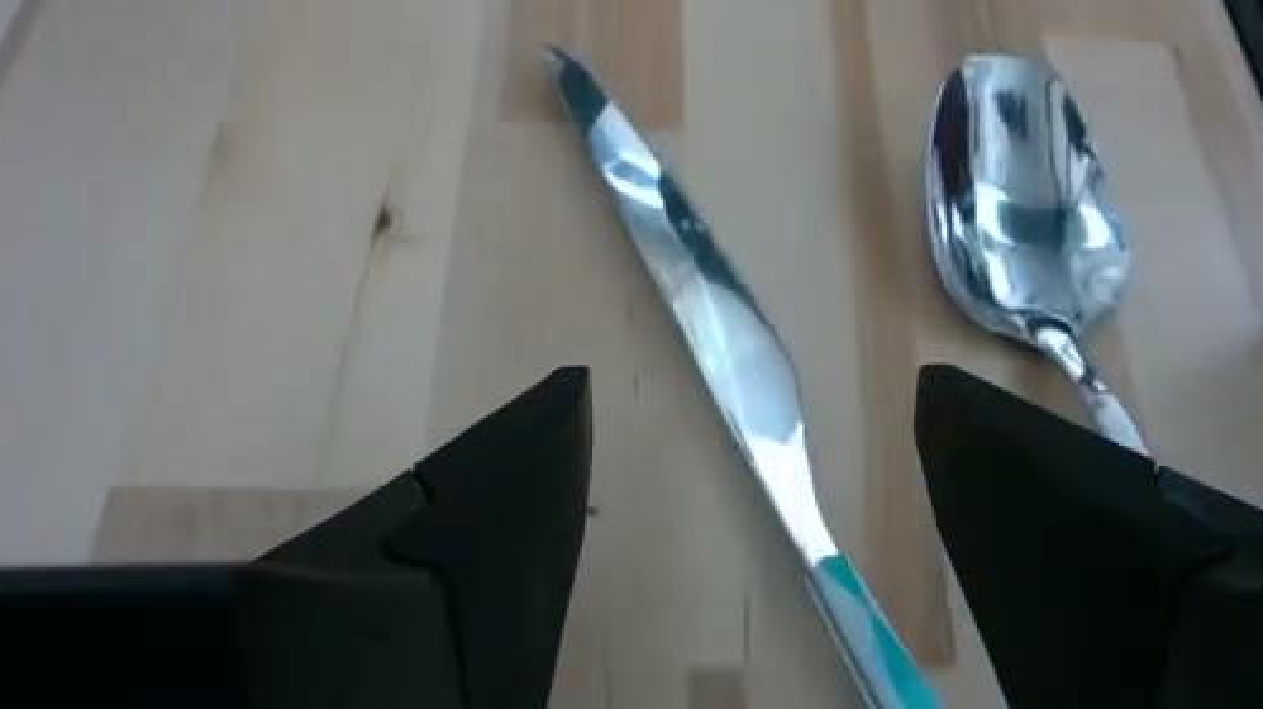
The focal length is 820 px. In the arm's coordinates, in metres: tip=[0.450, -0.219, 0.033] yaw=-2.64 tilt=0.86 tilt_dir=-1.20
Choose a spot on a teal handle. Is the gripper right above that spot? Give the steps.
Teal handle: at (844, 593)
Spot straight below the gripper: (710, 469)
Error right in the picture ~ 0.020 m
Error up in the picture ~ -0.020 m
Picture right, in the arm's axes = (cos(yaw), sin(yaw)) = (cos(-2.64), sin(-2.64)) = (-0.877, -0.481)
Picture up, in the arm's axes = (-sin(yaw), cos(yaw)) = (0.481, -0.877)
Move = error right * picture right + error up * picture up = 0.020 * (-0.877, -0.481) + (-0.020) * (0.481, -0.877) = (-0.027, 0.008) m
Goal = tip + move = (0.450, -0.219) + (-0.027, 0.008) = (0.423, -0.211) m
Distance to move = sqrt((-0.027)**2 + 0.008**2) = 0.028 m
Lined up (within 0.02 m)? 0.028 >= 0.02, so no
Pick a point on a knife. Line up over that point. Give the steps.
Knife: at (742, 363)
Spot straight below the gripper: (710, 469)
Error right in the picture ~ 0.005 m
Error up in the picture ~ 0.017 m
Picture right, in the arm's axes = (cos(yaw), sin(yaw)) = (cos(-2.64), sin(-2.64)) = (-0.877, -0.481)
Picture up, in the arm's axes = (-sin(yaw), cos(yaw)) = (0.481, -0.877)
Move = error right * picture right + error up * picture up = 0.005 * (-0.877, -0.481) + 0.017 * (0.481, -0.877) = (0.004, -0.017) m
Goal = tip + move = (0.450, -0.219) + (0.004, -0.017) = (0.454, -0.236) m
Distance to move = sqrt(0.004**2 + (-0.017)**2) = 0.017 m
Lined up before the move (within 0.02 m)? 0.017 < 0.02, so yes
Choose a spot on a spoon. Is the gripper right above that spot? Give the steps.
Spoon: at (1023, 226)
Spot straight below the gripper: (710, 469)
Error right in the picture ~ 0.057 m
Error up in the picture ~ 0.043 m
Picture right, in the arm's axes = (cos(yaw), sin(yaw)) = (cos(-2.64), sin(-2.64)) = (-0.877, -0.481)
Picture up, in the arm's axes = (-sin(yaw), cos(yaw)) = (0.481, -0.877)
Move = error right * picture right + error up * picture up = 0.057 * (-0.877, -0.481) + 0.043 * (0.481, -0.877) = (-0.029, -0.065) m
Goal = tip + move = (0.450, -0.219) + (-0.029, -0.065) = (0.421, -0.284) m
Distance to move = sqrt((-0.029)**2 + (-0.065)**2) = 0.071 m
Lined up (within 0.02 m)? 0.071 >= 0.02, so no
